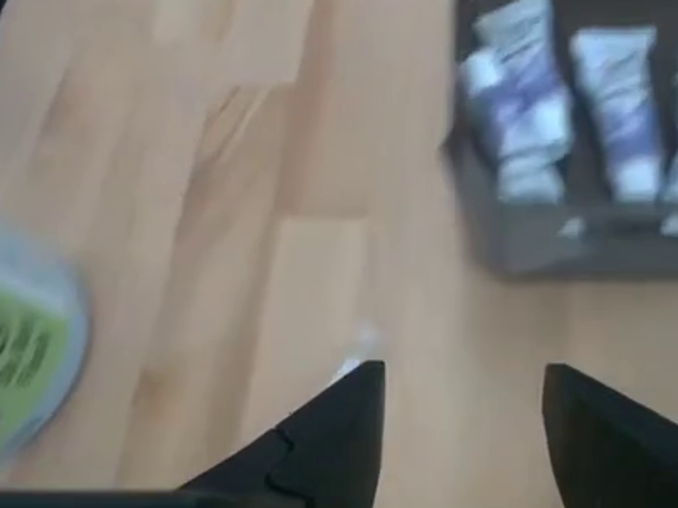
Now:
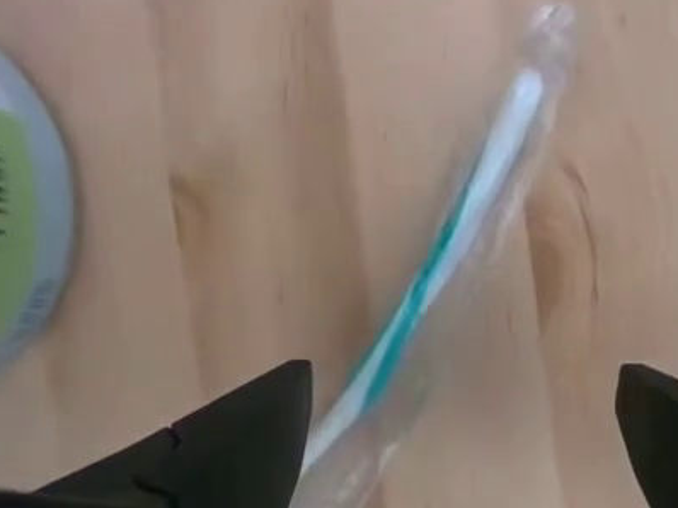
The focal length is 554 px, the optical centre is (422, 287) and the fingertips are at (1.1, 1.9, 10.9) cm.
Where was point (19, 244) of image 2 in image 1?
[34, 393]
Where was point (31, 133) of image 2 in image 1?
[70, 335]
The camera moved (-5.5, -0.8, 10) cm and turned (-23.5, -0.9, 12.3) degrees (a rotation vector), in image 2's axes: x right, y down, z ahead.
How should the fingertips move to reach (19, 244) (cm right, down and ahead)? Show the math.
Match in image 1: (34, 393)
Lens distortion: small
Corrected for the turn = (34, 393) rotated by (23.5, 0.9, -12.3) degrees = (62, 242)
Disparity in x = 62 - 19 = 43 px
Pixels from centre = 62 - 422 = -360 px
Depth = (focal length * move right - pixels from centre * move ahead) / disparity = (554 * (-5.5) - (-360) * 10) / 43 = (-3047 - (-3600)) / 43 = 553 / 43 = 12.9 cm
Right of the camera = (x - centre x) * depth / focal length = (19 - 422) * 12.9 / 554 = -9.4 cm
Down from the camera = (y - centre y) * depth / focal length = (244 - 287) * 12.9 / 554 = -1.0 cm
From the fingertips = (right, down, depth) - fingertips = (-9.4, -1.0, 12.9) - (1.1, 1.9, 10.9) = (-10.5, -2.9, 2.0) cm
Is that point where the fingertips would close? no
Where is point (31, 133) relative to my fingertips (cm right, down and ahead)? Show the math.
Match in image 1: (70, 335)
Lens distortion: small
Corrected for the turn = (70, 335) rotated by (23.5, 0.9, -12.3) degrees = (68, 180)
Disparity in y = 180 - 133 = 47 px
Pixels from centre = 180 - 287 = -107 px
Depth = (focal length * move down - pixels from centre * move ahead) / disparity = (554 * (-0.8) - (-107) * 10) / 47 = (-443.2 - (-1070)) / 47 = 626.8 / 47 = 13.3 cm
Right of the camera = (x - centre x) * depth / focal length = (31 - 422) * 13.3 / 554 = -9.4 cm
Down from the camera = (y - centre y) * depth / focal length = (133 - 287) * 13.3 / 554 = -3.7 cm
From the fingertips = (right, down, depth) - fingertips = (-9.4, -3.7, 13.3) - (1.1, 1.9, 10.9) = (-10.5, -5.6, 2.4) cm
Is that point where the fingertips would close? no
